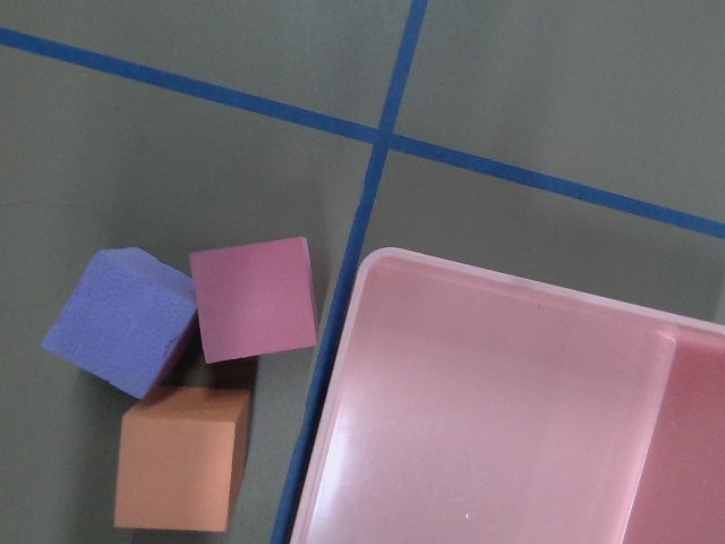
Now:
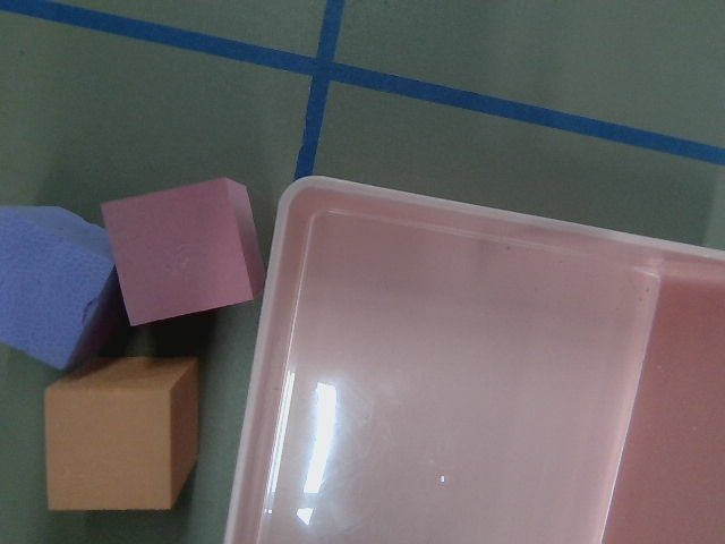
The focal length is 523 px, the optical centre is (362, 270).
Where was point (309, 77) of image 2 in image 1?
[370, 145]
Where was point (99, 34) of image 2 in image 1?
[186, 97]
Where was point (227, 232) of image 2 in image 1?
[298, 285]
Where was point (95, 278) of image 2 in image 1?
[178, 319]
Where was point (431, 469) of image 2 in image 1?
[457, 506]
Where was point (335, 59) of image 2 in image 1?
[395, 131]
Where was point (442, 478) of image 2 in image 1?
[466, 515]
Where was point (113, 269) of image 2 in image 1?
[195, 312]
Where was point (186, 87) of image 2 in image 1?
[260, 148]
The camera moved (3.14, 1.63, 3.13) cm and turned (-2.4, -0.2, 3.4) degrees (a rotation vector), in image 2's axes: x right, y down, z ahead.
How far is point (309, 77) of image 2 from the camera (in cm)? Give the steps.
Same point in image 1: (370, 145)
Lens distortion: small
With the camera's turn undone = (370, 145) rotated by (2.4, 0.2, -3.4) degrees = (364, 121)
Parallax in x = 364 - 309 = 55 px
Pixels from centre = 364 - 362 = 2 px
Depth = (focal length · move right - pixels from centre · move ahead) / parallax = (523 · 3.14 - 2 · 3.13) / 55 = (1642.22 - 6.26) / 55 = 1635.96 / 55 = 29.7 cm
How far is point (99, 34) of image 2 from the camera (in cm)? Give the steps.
Same point in image 1: (186, 97)
Lens distortion: small
With the camera's turn undone = (186, 97) rotated by (2.4, 0.2, -3.4) degrees = (175, 83)
Parallax in x = 175 - 99 = 76 px
Pixels from centre = 175 - 362 = -187 px
Depth = (focal length · move right - pixels from centre · move ahead) / parallax = (523 · 3.14 - (-187) · 3.13) / 76 = (1642.22 - (-585.31)) / 76 = 2227.53 / 76 = 29.3 cm
